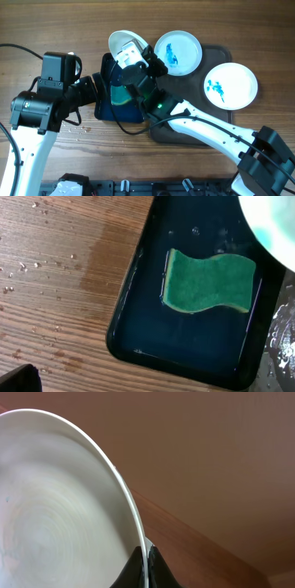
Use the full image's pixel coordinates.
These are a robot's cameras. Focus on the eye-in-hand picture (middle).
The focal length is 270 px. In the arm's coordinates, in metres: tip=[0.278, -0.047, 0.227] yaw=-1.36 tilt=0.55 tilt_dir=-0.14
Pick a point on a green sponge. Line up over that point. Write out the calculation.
Green sponge: pixel (207, 283)
Spot straight below the gripper: (131, 321)
Gap right in the image ≈ 0.091 m
Gap up in the image ≈ 0.049 m
Image right, in the arm's axes = (cos(yaw), sin(yaw)) = (cos(-1.36), sin(-1.36)) = (0.209, -0.978)
Image up, in the arm's axes = (-sin(yaw), cos(yaw)) = (0.978, 0.209)
Move = gap right × image right + gap up × image up = 0.091 × (0.209, -0.978) + 0.049 × (0.978, 0.209) = (0.067, -0.079) m
Target = tip + move = (0.278, -0.047) + (0.067, -0.079) = (0.345, -0.126) m
Length of the move = √(0.067² + (-0.079)²) = 0.104 m
Lined up before the move (within 0.02 m)? 0.104 ≥ 0.02, so no
